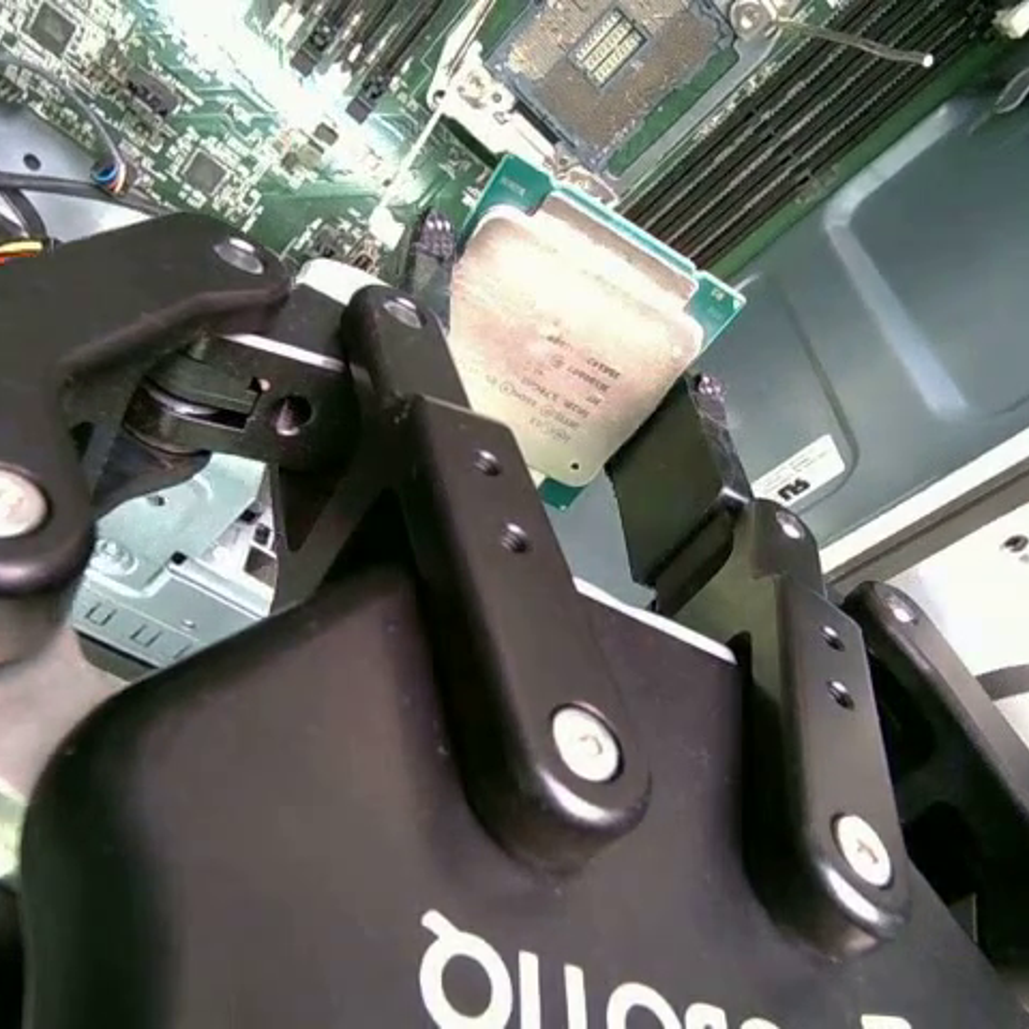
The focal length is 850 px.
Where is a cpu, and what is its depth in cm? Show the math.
Pixel: (577, 322)
Endpoints: (464, 242), (653, 404)
Apparent size = sqrt((653 - 464)^2 + (404 - 242)^2) = 249 px
Real size: about 4.4 cm
Distance = focal length * real size / apparent size = 850 * 4.4 / 249 = 15.0 cm
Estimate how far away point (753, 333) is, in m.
0.290
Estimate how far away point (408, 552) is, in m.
0.090
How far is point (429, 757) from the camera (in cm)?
6.9
